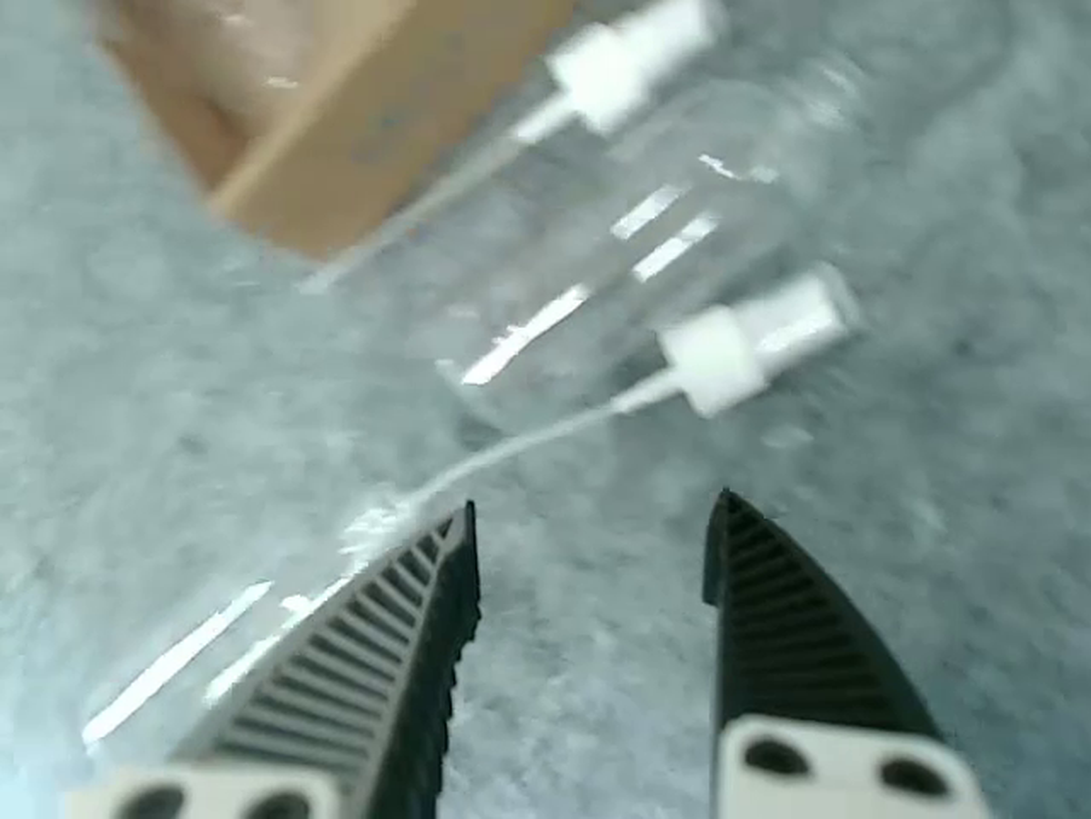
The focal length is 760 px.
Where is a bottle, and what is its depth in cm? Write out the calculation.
Position in the image: (721, 180)
Edge pixels: (662, 117), (774, 252)
Size in the image = sqrt((774 - 662)^2 + (252 - 117)^2) = 175 px
True size: about 4.5 cm
Distance from the camera = focal length * true size / size in the image = 760 * 4.5 / 175 = 19.5 cm
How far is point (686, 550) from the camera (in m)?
0.190
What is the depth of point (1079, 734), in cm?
15.9
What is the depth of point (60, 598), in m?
0.317
